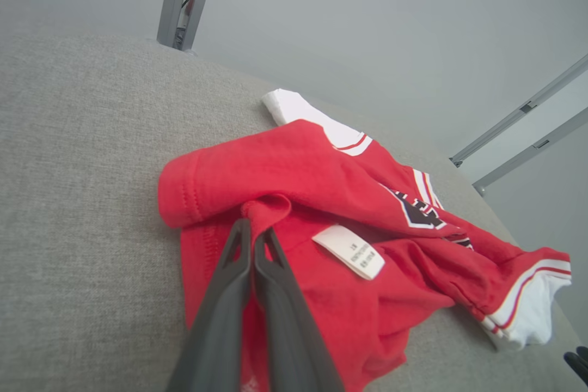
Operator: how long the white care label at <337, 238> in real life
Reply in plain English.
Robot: Estimated 3.1 cm.
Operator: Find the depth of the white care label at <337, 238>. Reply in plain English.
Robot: Approximately 12.9 cm.
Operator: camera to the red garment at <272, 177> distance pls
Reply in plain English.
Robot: I'd estimate 12.0 cm.
